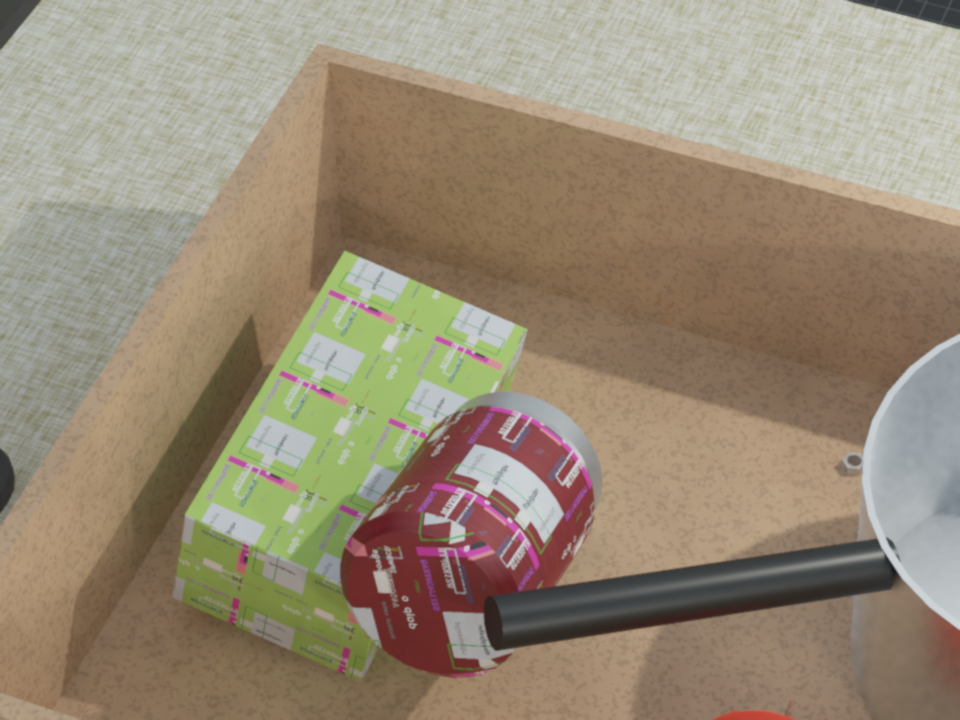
Estimate how far the nut at pixel <850, 468> lies from the spot at <326, 628> in the physical scene. 0.3 m
How far away does the box at pixel <332, 454> sit from the point where this was shot? Maybe 1.3 m.
Please report the distance between the lens and the jar at pixel <471, 530>. 1.2 m, roughly.
What depth does the camera see the spot at <368, 365> at? 1.3 m, roughly.
Identify whichever of the spot at <868, 477> and the spot at <902, 135> lies farther from the camera. That would be the spot at <902, 135>.
How far does the camera sit from the nut at pixel <850, 468>? About 1.4 m from the camera.
Tell me if the spot at <689, 135> is beyond 3.8 m from the camera. (Y/N) N
